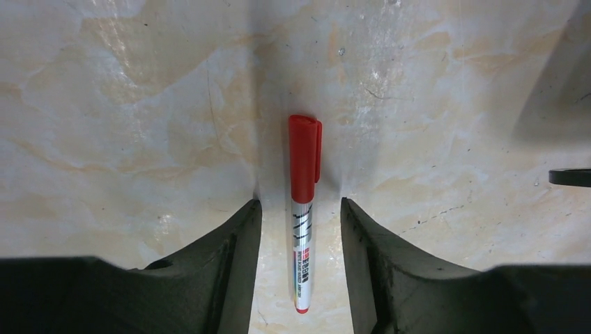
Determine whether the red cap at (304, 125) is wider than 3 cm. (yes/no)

No

